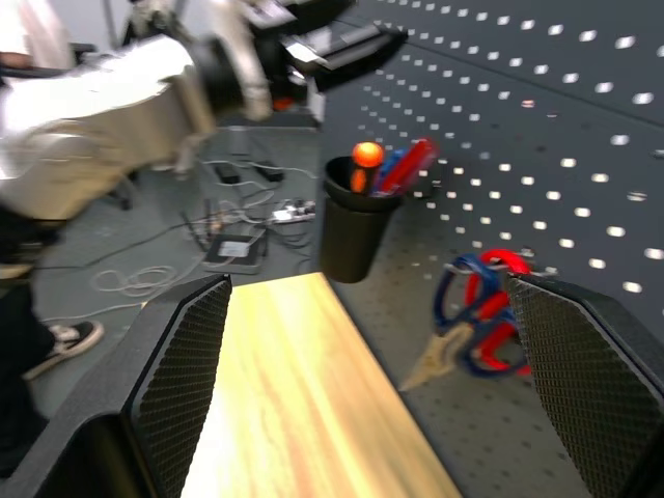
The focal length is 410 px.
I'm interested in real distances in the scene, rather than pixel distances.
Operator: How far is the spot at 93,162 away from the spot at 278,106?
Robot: 12.2 cm
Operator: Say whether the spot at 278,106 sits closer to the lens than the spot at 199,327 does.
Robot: no
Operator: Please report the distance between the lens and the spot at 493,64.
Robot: 30.0 cm
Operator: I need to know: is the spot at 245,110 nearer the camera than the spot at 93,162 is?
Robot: no
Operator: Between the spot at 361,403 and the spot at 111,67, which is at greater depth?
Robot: the spot at 361,403
